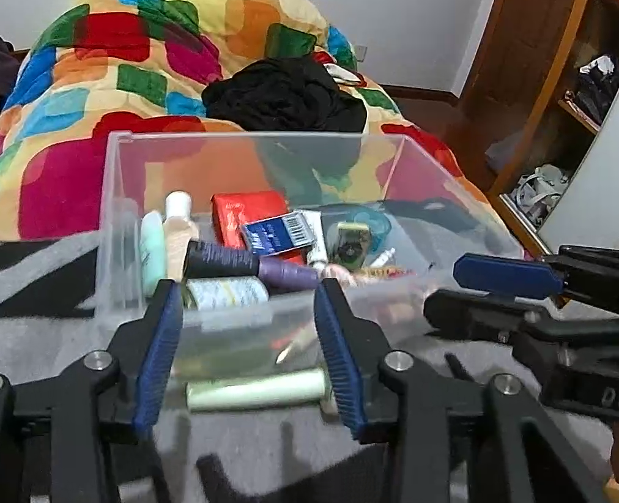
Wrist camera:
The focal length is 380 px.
Q1. I want the one farther from the camera, the spot at [188, 374] or the spot at [222, 240].
1. the spot at [222, 240] 2. the spot at [188, 374]
A1. 1

Q2. I'd like the distance from the camera to the spot at [566, 123].
1. 130 centimetres 2. 207 centimetres
A2. 1

Q3. I'm trying to figure out if the spot at [139, 107] or the spot at [7, 388] is closer to the camera. Which?
1. the spot at [7, 388] 2. the spot at [139, 107]
A3. 1

Q4. How far do you reckon the spot at [36, 54] is from the spot at [71, 312]?
1. 37 centimetres 2. 65 centimetres
A4. 2

